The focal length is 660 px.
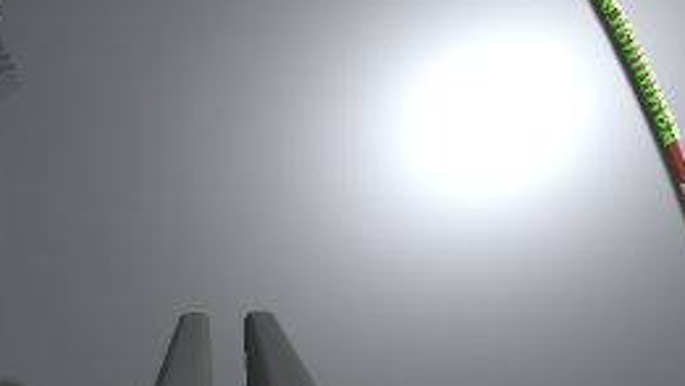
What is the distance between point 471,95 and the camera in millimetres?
210

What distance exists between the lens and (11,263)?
0.14 meters

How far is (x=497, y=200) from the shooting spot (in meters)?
0.21

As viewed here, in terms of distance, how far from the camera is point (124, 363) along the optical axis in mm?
152

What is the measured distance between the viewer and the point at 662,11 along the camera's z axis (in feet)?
0.88

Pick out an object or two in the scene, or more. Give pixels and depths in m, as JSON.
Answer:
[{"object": "pencil", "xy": [652, 98], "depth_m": 0.245}]

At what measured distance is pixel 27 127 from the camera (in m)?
0.15
